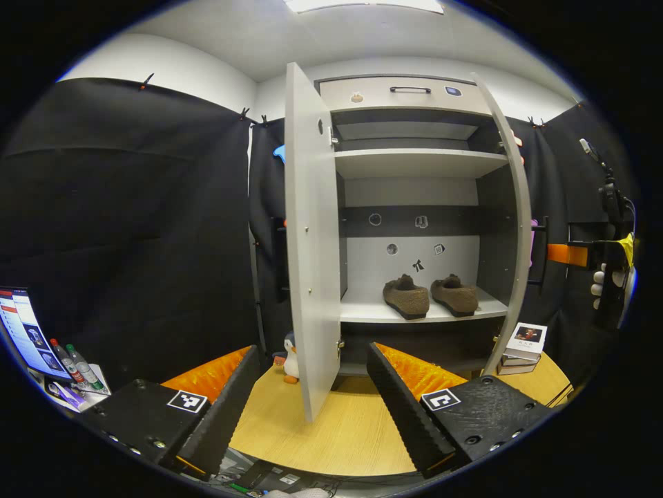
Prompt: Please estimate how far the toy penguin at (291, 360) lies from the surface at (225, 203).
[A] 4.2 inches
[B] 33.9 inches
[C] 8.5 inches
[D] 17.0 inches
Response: [B]

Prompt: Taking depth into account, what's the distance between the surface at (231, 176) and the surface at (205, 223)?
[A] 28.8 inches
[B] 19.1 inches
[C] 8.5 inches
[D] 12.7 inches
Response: [D]

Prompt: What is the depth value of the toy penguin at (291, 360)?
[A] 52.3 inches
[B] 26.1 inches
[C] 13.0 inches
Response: [B]

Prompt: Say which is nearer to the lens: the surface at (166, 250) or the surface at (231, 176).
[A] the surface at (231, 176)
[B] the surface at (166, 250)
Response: [B]

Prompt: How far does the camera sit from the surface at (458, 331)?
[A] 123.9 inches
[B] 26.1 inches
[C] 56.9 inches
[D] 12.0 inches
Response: [B]

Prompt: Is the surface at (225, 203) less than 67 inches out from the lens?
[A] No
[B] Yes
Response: [B]

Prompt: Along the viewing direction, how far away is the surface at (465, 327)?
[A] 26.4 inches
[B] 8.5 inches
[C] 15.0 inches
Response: [A]

